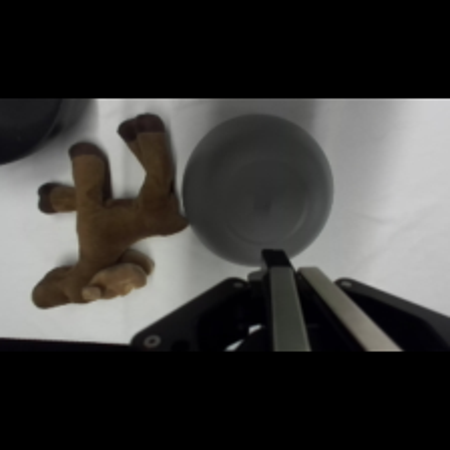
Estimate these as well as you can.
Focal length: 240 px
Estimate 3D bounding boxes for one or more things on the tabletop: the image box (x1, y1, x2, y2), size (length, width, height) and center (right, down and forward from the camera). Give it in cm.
gray bowl: [183, 115, 333, 267]; [15.1, 14.5, 6.3]; [3.3, -3.8, 26.0] cm
brown plush toy: [32, 115, 187, 309]; [17.5, 16.8, 6.0]; [-13.1, -1.1, 26.3] cm

